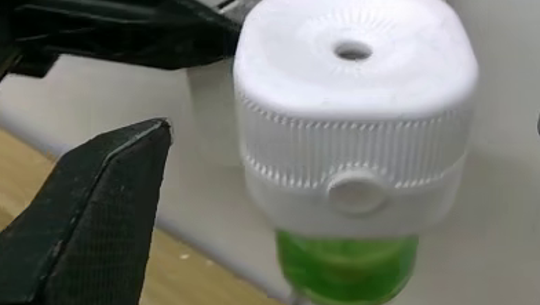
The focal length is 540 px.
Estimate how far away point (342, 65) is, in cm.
11.4
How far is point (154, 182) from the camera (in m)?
0.092
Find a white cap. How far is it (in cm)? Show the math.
Pixel: (356, 76)
Endpoints: (239, 112), (471, 112)
Size in the image = 471 - 239 = 232 px
Real size ~ 4.7 cm
Depth = focal length * real size / size in the image = 540 * 4.7 / 232 = 10.9 cm
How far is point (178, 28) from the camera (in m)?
0.160
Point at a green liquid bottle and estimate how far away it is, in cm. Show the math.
Pixel: (343, 273)
Endpoints: (281, 270), (411, 274)
Size in the image = sqrt((411 - 281)**2 + (274 - 270)**2) = 130 px
Real size ~ 3.8 cm
Depth = focal length * real size / size in the image = 540 * 3.8 / 130 = 15.8 cm
